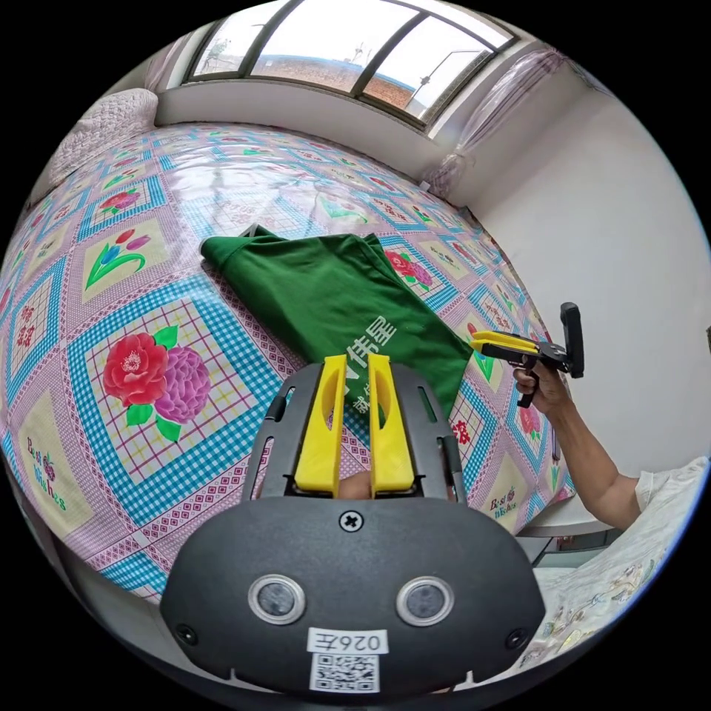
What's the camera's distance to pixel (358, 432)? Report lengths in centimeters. 28.1
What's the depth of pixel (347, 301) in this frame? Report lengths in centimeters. 35.2
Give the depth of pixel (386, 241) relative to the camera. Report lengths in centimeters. 57.7
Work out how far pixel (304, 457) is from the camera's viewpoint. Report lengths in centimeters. 7.1
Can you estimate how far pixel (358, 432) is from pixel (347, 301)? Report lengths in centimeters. 21.7
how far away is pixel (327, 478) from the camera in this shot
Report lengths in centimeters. 6.4
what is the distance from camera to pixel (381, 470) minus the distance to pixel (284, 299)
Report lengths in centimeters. -20.9
